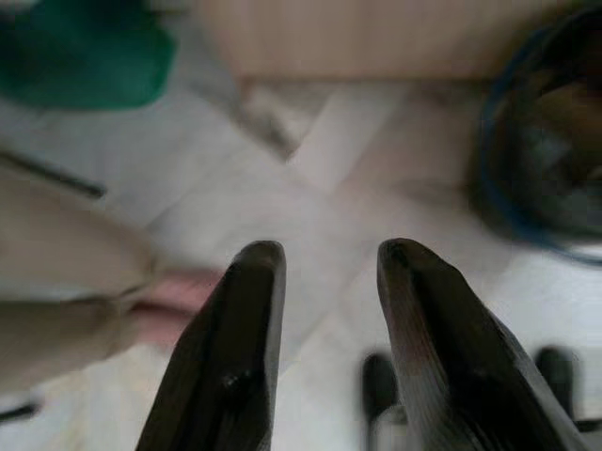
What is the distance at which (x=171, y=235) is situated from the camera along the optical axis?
2.498 feet

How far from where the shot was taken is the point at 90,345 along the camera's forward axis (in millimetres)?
500

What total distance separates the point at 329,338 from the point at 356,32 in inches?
18.80

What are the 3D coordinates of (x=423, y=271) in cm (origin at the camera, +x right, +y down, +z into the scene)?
(2.3, 0.9, 7.6)

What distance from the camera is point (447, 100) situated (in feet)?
2.58

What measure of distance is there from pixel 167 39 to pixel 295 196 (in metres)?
0.46

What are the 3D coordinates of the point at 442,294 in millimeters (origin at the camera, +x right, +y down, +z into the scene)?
(25, 13, 69)

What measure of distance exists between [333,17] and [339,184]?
0.981ft

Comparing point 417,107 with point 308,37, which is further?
point 417,107

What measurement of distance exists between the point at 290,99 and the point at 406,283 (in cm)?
74.2

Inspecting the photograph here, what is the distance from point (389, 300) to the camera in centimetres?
9.2

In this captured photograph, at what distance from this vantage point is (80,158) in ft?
2.68

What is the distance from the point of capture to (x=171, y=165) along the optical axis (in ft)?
2.60

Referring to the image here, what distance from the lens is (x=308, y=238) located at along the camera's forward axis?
0.69 m

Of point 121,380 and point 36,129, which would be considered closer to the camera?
point 121,380

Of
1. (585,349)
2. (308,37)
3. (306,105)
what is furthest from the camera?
(306,105)

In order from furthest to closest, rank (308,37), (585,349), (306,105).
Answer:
1. (306,105)
2. (585,349)
3. (308,37)

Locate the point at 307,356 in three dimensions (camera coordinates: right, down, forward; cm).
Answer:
(0.4, 22.6, 65.2)

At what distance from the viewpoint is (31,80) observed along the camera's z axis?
0.74 metres

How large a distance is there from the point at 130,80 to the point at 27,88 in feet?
0.69

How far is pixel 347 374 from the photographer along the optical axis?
640 millimetres

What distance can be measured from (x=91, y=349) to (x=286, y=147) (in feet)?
1.54
